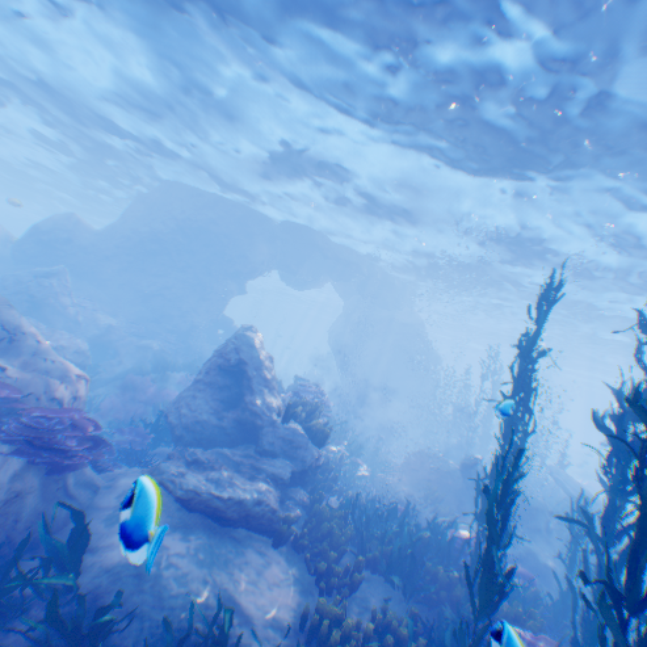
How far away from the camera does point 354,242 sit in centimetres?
2889

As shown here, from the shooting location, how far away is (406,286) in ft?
120

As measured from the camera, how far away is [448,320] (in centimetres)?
4856

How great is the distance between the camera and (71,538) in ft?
21.5

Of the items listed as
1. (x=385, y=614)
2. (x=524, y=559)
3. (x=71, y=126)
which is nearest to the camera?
(x=385, y=614)

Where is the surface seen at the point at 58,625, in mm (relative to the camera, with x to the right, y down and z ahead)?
(-3153, 3591, 5365)

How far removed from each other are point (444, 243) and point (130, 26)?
1757 cm

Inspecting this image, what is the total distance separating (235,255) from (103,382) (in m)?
12.1

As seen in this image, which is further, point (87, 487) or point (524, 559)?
point (524, 559)

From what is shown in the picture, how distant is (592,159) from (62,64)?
797 inches

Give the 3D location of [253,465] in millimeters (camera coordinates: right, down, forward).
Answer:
(-1582, 3254, 10003)

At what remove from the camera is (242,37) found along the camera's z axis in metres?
12.1

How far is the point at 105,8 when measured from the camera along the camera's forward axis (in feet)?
41.7

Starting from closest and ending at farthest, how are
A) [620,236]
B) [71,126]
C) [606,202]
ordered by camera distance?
[606,202], [620,236], [71,126]

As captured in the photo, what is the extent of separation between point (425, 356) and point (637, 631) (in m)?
30.5

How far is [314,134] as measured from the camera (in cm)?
1626

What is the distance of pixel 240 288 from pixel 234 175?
9694 mm

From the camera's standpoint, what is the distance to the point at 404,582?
8399mm

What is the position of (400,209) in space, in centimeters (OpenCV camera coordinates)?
(398, -584, 2088)

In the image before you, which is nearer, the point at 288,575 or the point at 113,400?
the point at 288,575

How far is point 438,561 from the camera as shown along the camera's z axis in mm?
9399

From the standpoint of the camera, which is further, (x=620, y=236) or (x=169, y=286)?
(x=169, y=286)

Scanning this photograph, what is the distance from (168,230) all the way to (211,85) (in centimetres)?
1303
